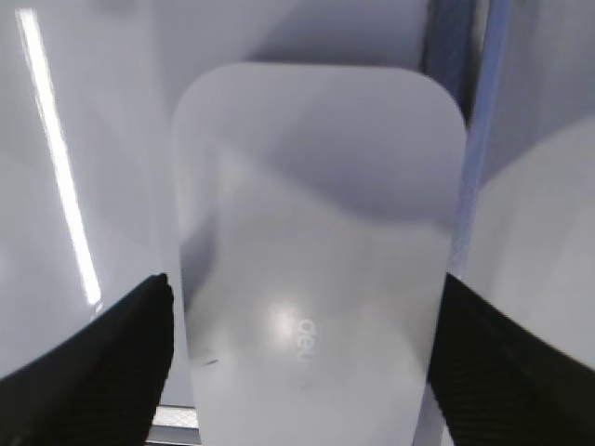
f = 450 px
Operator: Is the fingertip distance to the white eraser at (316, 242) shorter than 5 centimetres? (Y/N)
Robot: Y
